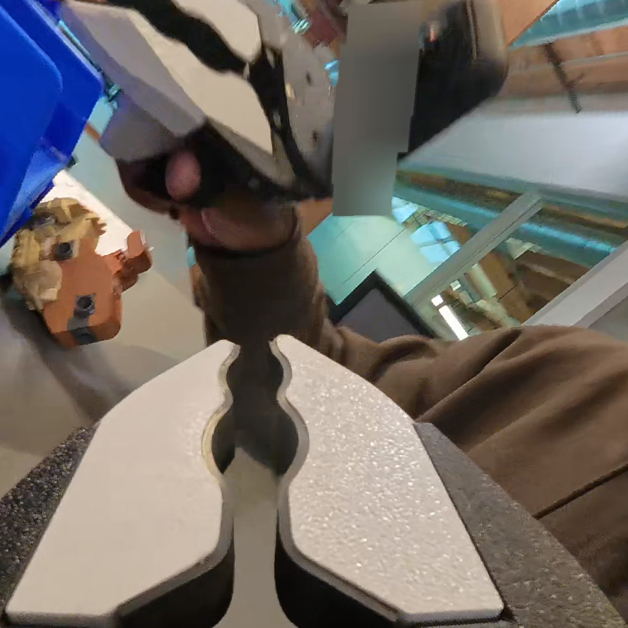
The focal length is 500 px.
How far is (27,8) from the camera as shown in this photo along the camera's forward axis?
293 mm

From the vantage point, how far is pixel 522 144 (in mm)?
3905

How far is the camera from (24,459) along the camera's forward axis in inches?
7.82

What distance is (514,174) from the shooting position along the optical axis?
369.3 cm

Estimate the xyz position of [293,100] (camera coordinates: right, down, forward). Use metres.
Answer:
(-0.013, -0.096, 0.250)

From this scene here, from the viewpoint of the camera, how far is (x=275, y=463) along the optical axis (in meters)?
0.476

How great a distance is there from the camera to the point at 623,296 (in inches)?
93.85

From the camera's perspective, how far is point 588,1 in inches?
98.29

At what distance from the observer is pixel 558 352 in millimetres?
389

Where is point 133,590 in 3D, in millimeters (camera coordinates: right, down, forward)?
(-24, 37, 59)

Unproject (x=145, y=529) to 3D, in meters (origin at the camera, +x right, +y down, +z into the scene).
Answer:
(-0.025, 0.033, 0.068)

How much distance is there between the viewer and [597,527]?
11.06 inches
